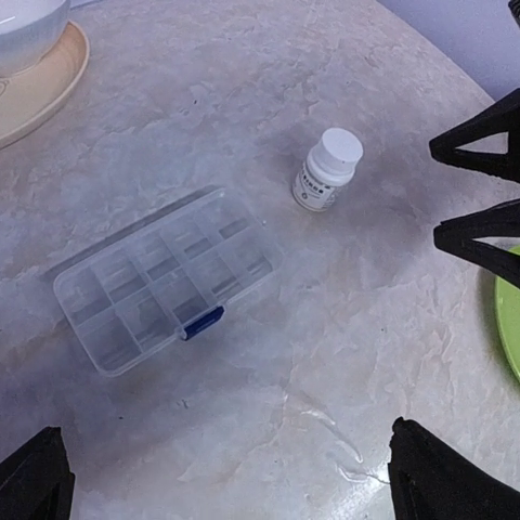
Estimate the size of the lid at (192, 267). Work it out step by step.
Actual span ~ 14.0 cm
Edge pixels: (75, 332), (264, 229)
Span in pixels = sqrt((264 - 75)**2 + (332 - 229)**2) = 215 px
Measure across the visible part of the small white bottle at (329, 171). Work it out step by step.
Actual span ~ 3.0 cm
Edge pixels: (308, 155), (345, 183)
Span in pixels = sqrt((345 - 308)**2 + (183 - 155)**2) = 46 px
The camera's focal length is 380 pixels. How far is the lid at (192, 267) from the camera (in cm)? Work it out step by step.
Distance = focal length * actual span / span in pixels = 380 * 14.0 / 215 = 24.7 cm
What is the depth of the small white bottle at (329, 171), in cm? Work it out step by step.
Distance = focal length * actual span / span in pixels = 380 * 3.0 / 46 = 24.8 cm
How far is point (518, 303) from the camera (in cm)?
26.5
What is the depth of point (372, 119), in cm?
33.2
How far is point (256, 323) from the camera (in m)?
0.231
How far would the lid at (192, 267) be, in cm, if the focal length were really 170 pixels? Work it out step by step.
Distance = focal length * actual span / span in pixels = 170 * 14.0 / 215 = 11.1 cm
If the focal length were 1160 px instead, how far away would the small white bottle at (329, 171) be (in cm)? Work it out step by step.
Distance = focal length * actual span / span in pixels = 1160 * 3.0 / 46 = 75.7 cm
